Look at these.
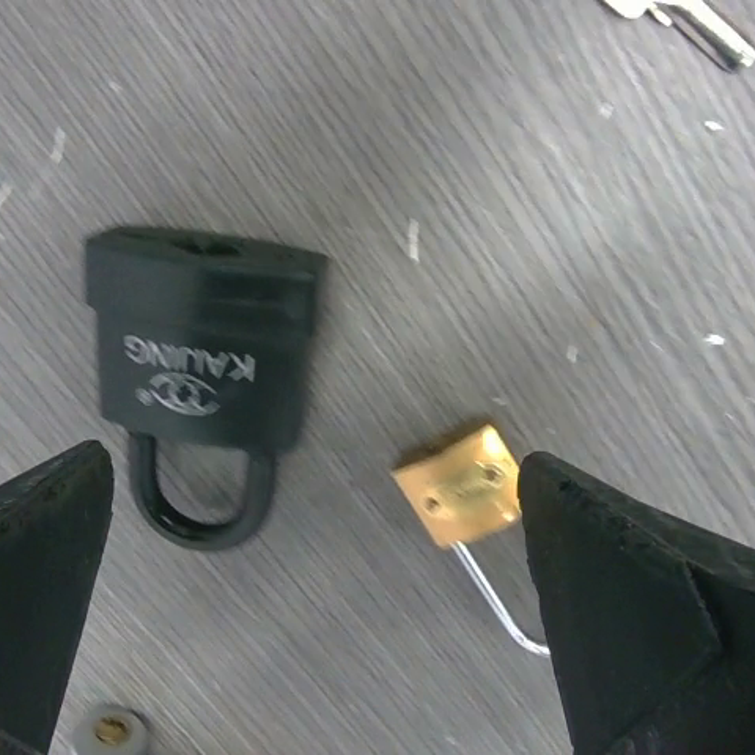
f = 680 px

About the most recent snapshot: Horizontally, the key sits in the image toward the right.
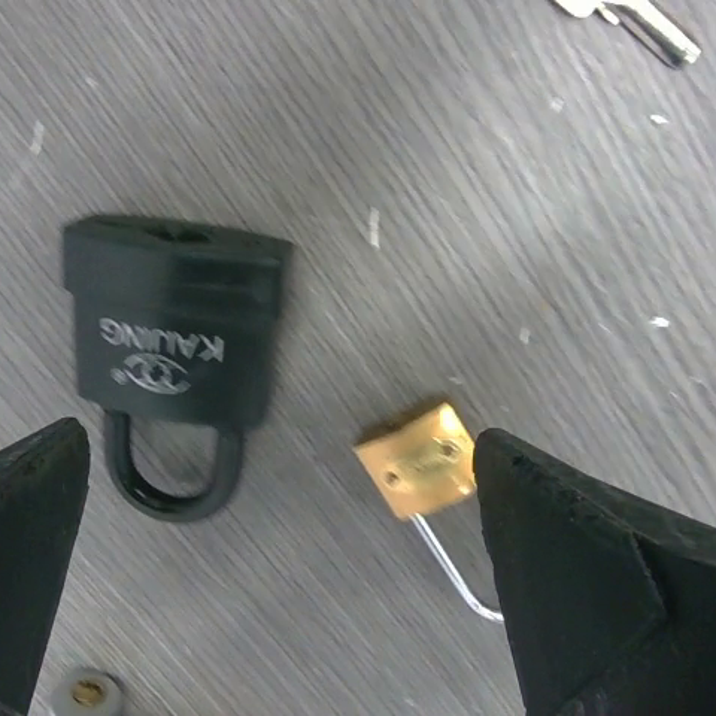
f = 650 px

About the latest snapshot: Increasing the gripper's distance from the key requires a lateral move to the left.
